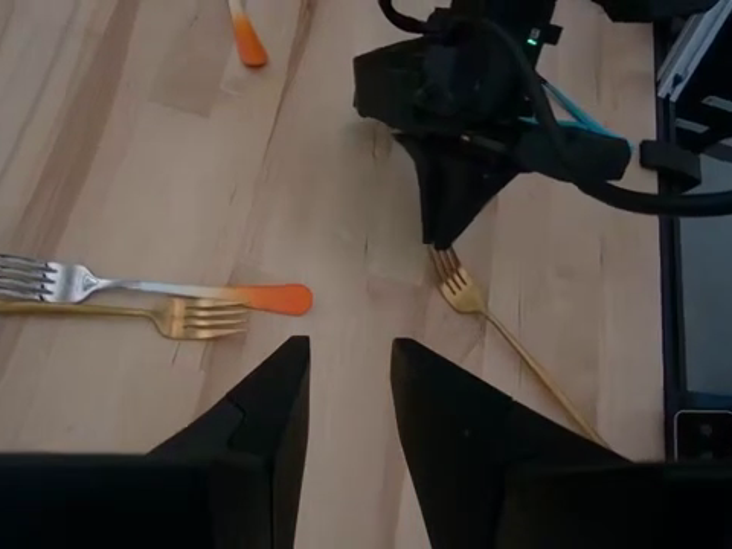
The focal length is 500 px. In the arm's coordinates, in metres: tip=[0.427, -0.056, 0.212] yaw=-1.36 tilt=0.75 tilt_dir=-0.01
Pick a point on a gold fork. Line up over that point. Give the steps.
Gold fork: pixel (459, 290)
Spot straight below the gripper: (260, 435)
Error right in the image: about 0.141 m
Error up in the image: about 0.103 m
Image right, in the arm's axes = (cos(yaw), sin(yaw)) = (cos(-1.36), sin(-1.36)) = (0.209, -0.978)
Image up, in the arm's axes = (-sin(yaw), cos(yaw)) = (0.978, 0.209)
Move = error right * image right + error up * image up = 0.141 * (0.209, -0.978) + 0.103 * (0.978, 0.209) = (0.130, -0.116) m
Goal = tip + move = (0.427, -0.056) + (0.130, -0.116) = (0.557, -0.172) m
Distance to move = sqrt(0.130^2 + (-0.116)^2) = 0.174 m
Lined up to begin with (within 0.02 m)? 0.174 >= 0.02, so no
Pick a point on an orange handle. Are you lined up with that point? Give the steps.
Orange handle: pixel (287, 299)
Spot straight below the gripper: (260, 435)
Error right in the image: about 0.014 m
Error up in the image: about 0.088 m
Image right, in the arm's axes = (cos(yaw), sin(yaw)) = (cos(-1.36), sin(-1.36)) = (0.209, -0.978)
Image up, in the arm's axes = (-sin(yaw), cos(yaw)) = (0.978, 0.209)
Move = error right * image right + error up * image up = 0.014 * (0.209, -0.978) + 0.088 * (0.978, 0.209) = (0.089, 0.005) m
Goal = tip + move = (0.427, -0.056) + (0.089, 0.005) = (0.516, -0.051) m
Distance to move = sqrt(0.089^2 + 0.005^2) = 0.089 m
Lined up (within 0.02 m)? 0.089 >= 0.02, so no
